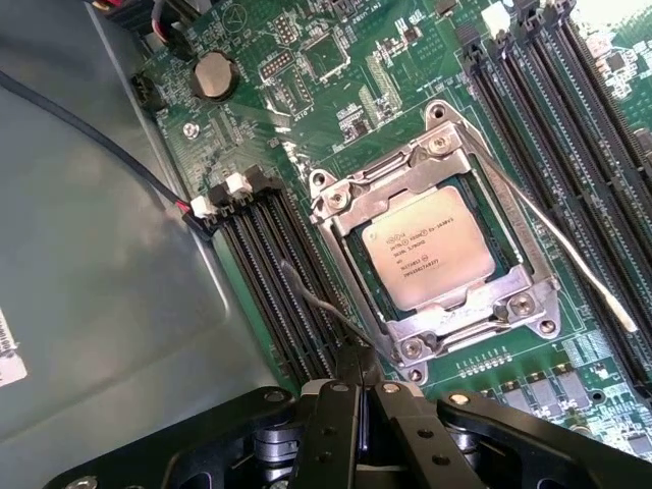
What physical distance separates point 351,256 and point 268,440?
0.09m

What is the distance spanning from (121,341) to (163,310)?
0.02m

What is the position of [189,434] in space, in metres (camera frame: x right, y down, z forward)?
(-0.030, 0.040, 0.087)

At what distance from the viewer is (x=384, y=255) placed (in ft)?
0.54

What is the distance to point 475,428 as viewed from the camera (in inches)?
3.75

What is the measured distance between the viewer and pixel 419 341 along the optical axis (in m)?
0.16

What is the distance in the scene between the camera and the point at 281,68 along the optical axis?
0.584 feet

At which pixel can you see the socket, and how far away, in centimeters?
(341, 218), 16.9 centimeters

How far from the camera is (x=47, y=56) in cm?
15.6

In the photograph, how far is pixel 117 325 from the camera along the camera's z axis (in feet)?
0.43

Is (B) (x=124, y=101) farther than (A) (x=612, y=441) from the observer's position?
Yes

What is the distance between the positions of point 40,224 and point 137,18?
103mm

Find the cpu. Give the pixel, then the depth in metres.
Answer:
(428,261), 0.159 metres

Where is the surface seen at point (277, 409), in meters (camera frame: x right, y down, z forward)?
(-0.012, 0.039, 0.098)

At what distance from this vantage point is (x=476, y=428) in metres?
0.10

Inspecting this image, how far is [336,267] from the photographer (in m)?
0.18

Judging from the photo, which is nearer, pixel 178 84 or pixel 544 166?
pixel 544 166

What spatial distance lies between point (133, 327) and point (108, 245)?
0.103ft

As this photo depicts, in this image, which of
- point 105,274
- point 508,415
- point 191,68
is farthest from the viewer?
point 191,68
